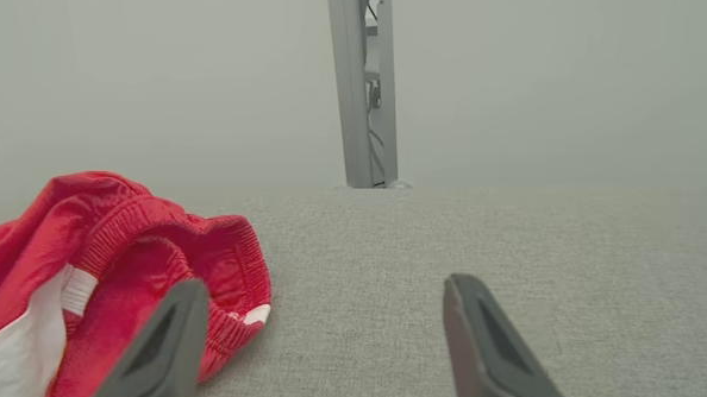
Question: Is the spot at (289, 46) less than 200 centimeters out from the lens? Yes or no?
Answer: yes

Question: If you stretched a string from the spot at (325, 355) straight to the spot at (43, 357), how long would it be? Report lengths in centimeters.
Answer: About 13 centimeters, straight-line.

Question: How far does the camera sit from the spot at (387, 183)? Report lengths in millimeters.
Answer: Estimated at 802 millimeters.

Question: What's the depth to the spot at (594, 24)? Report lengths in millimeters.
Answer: Approximately 678 millimeters.

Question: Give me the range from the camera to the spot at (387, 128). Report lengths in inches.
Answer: I'd estimate 30 inches.

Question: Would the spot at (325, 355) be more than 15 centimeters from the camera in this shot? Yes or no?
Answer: yes

